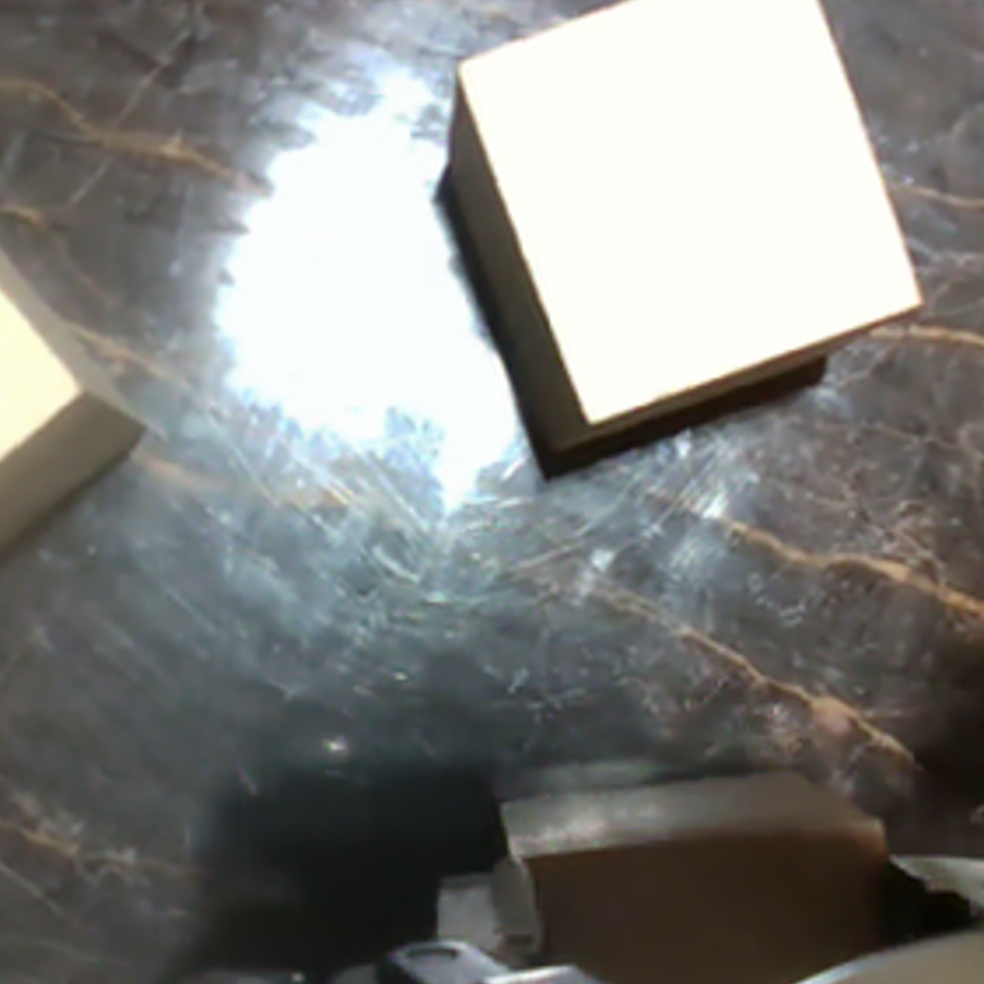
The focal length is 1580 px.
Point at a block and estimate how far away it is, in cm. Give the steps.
Location: (663, 162)
Endpoints: (603, 13), (738, 388)
Size in the image = √((738 − 603)² + (388 − 13)²) = 399 px
Real size ≈ 5.2 cm
Distance from the camera = focal length × real size ÷ size in the image = 1580 × 5.2 ÷ 399 = 20.6 cm
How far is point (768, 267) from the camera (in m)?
0.207
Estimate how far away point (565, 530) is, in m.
0.254
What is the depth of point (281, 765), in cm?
25.3
